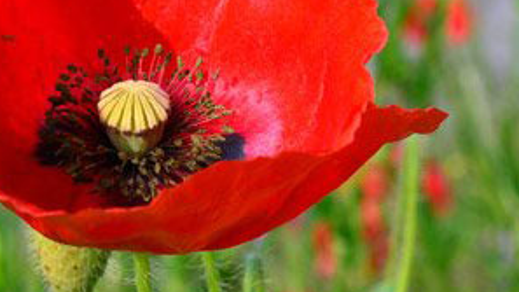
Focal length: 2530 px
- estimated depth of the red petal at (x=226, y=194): 11.6 inches
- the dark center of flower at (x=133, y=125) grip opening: 1.0 inches
